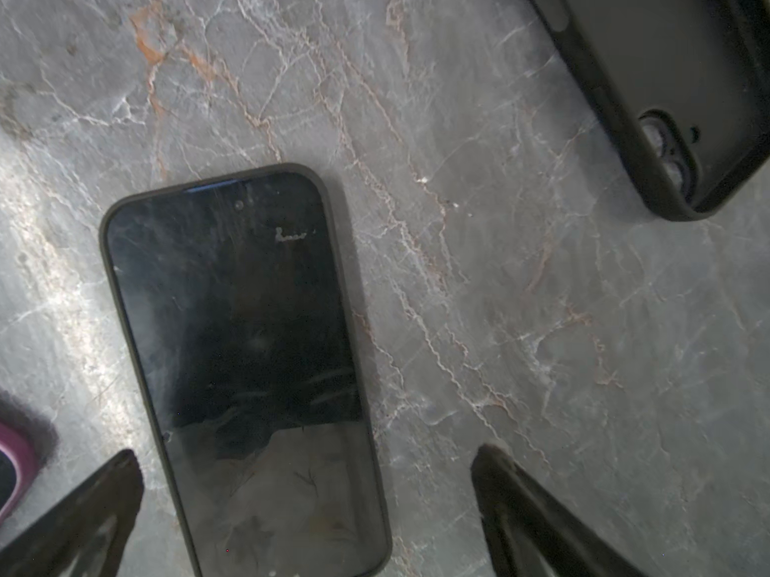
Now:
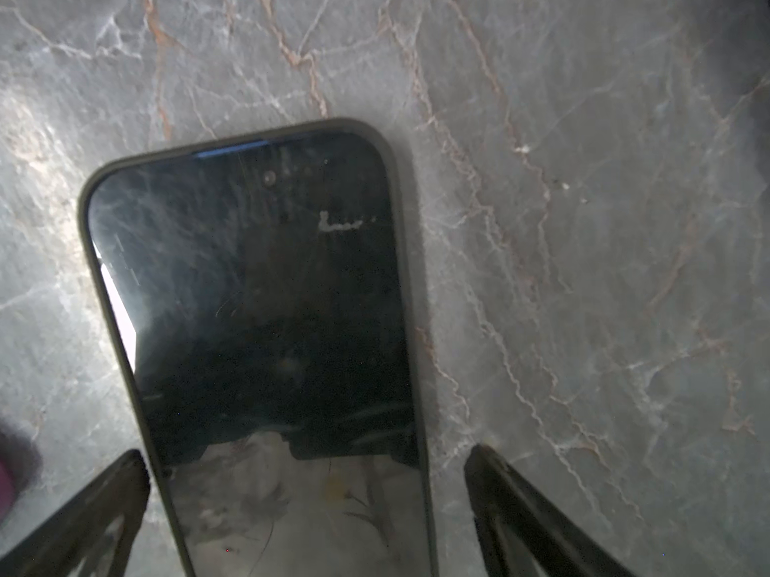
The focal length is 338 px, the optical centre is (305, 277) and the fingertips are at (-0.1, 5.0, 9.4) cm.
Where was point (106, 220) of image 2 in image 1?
[120, 239]
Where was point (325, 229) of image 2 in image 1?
[280, 240]
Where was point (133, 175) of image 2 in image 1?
[140, 206]
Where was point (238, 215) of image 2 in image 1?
[216, 232]
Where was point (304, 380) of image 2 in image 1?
[270, 354]
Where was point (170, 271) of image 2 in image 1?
[167, 274]
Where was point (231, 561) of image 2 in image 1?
[218, 514]
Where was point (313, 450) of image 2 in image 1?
[280, 411]
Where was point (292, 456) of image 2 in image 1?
[264, 417]
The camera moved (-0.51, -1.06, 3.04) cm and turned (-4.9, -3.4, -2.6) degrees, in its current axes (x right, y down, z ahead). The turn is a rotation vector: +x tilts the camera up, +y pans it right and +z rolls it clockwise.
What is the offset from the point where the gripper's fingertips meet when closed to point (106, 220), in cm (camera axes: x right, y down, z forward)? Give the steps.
Match in image 1: (120, 239)
Lens distortion: small
With the camera's turn undone = (120, 239) rotated by (4.9, 3.4, 2.6) degrees = (145, 203)
Shift in x = 145 - 106 = 39 px
Pixels from centre = 145 - 305 = -160 px
Depth = (focal length * move right - pixels from centre * move ahead) / shift = (338 * (-0.51) - (-160) * 3.04) / 39 = (-172.38 - (-486.4)) / 39 = 314.02 / 39 = 8.1 cm
Right of the camera = (x - centre x) * depth / focal length = (106 - 305) * 8.1 / 338 = -4.8 cm
Down from the camera = (y - centre y) * depth / focal length = (220 - 277) * 8.1 / 338 = -1.4 cm
Offset = (right, down, depth) - fingertips = (-4.8, -1.4, 8.1) - (-0.1, 5.0, 9.4) = (-4.7, -6.4, -1.3) cm
Between the fingers? no
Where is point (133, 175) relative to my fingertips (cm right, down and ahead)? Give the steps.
Match in image 1: (140, 206)
Lens distortion: small
With the camera's turn undone = (140, 206) rotated by (4.9, 3.4, 2.6) degrees = (165, 171)
Shift in x = 165 - 133 = 32 px
Pixels from centre = 165 - 305 = -140 px
Depth = (focal length * move right - pixels from centre * move ahead) / shift = (338 * (-0.51) - (-140) * 3.04) / 32 = (-172.38 - (-425.6)) / 32 = 253.22 / 32 = 7.9 cm
Right of the camera = (x - centre x) * depth / focal length = (133 - 305) * 7.9 / 338 = -4.0 cm
Down from the camera = (y - centre y) * depth / focal length = (175 - 277) * 7.9 / 338 = -2.4 cm
Offset = (right, down, depth) - fingertips = (-4.0, -2.4, 7.9) - (-0.1, 5.0, 9.4) = (-3.9, -7.4, -1.5) cm
Between the fingers? no
